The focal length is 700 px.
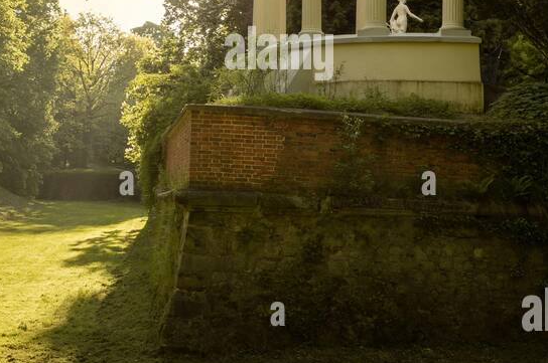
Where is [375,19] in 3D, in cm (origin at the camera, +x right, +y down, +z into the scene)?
(260, -416, 1746)

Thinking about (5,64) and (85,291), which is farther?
(5,64)

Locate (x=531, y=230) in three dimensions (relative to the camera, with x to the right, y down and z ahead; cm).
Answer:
(436, 80, 1193)

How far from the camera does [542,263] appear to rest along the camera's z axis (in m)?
12.0

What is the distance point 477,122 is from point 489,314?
10.8ft

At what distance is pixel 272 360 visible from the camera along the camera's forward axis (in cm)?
1092

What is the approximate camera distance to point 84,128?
6240 cm

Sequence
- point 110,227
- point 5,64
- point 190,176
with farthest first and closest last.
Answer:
point 5,64 → point 110,227 → point 190,176

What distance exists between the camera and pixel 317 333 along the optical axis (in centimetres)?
1144

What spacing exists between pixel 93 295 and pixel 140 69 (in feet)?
59.6

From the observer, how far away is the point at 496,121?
12.6 meters

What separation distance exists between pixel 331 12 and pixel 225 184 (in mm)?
20294

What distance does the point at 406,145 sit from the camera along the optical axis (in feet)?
39.0

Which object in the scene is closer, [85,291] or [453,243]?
[453,243]

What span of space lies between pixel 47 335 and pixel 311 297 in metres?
4.82

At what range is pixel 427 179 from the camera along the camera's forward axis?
11892mm

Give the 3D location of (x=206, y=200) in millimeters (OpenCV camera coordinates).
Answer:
(-1070, 277, 11166)

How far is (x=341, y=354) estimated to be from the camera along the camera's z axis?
1116 centimetres

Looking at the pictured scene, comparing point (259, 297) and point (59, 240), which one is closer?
point (259, 297)

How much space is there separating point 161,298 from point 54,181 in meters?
44.8

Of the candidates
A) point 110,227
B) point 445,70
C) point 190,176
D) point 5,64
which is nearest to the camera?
point 190,176

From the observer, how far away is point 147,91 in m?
25.8

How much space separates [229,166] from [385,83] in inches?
273
